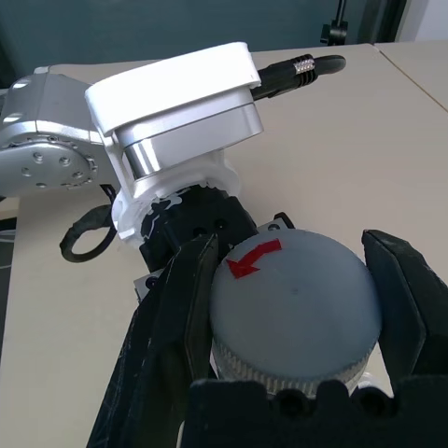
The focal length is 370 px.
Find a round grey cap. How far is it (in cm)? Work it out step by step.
Location: (296, 317)
Opposite edges: (210, 312), (379, 312)
Size in pixels = 379 − 210 = 169 px
Real size ≈ 4.7 cm
Distance from the camera = focal length × real size ÷ size in pixels = 370 × 4.7 ÷ 169 = 10.3 cm
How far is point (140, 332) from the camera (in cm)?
8.1
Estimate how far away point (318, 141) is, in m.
0.487
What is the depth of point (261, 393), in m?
0.063
